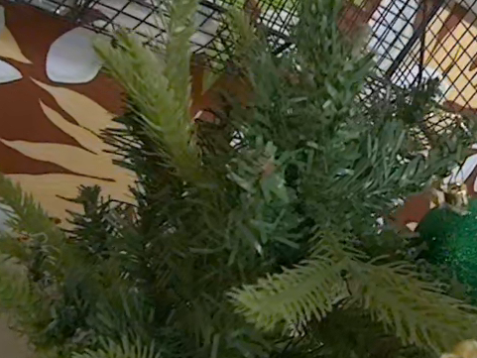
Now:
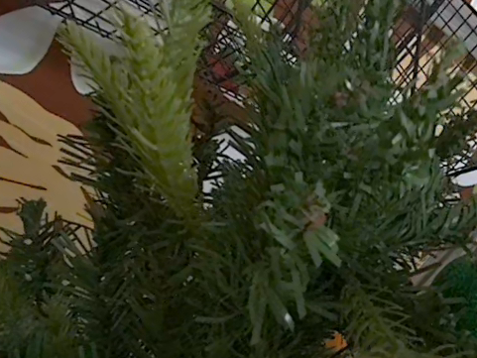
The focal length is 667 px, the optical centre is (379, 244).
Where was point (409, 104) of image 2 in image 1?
[332, 77]
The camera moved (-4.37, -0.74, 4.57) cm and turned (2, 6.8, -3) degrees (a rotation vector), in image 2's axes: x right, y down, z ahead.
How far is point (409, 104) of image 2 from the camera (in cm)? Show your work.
In image 1: (332, 77)
Lens distortion: small, but non-square pixels can throw off triangulation
Estimated depth: about 16.2 cm
